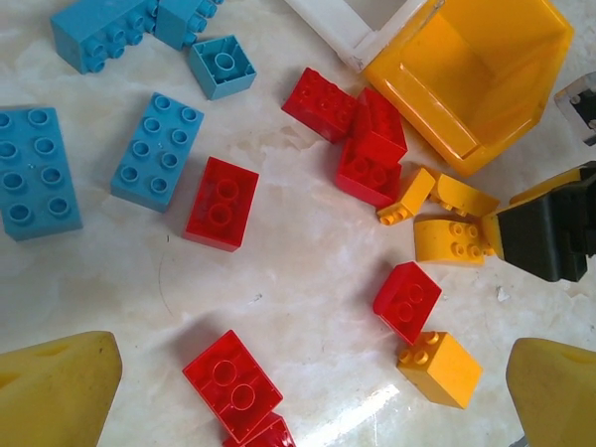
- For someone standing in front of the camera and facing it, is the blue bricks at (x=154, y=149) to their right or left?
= right
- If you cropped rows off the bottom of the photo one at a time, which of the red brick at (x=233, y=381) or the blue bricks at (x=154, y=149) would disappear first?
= the red brick
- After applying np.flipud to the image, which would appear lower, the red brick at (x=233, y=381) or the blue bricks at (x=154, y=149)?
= the blue bricks
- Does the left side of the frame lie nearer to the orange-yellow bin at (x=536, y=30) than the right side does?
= no
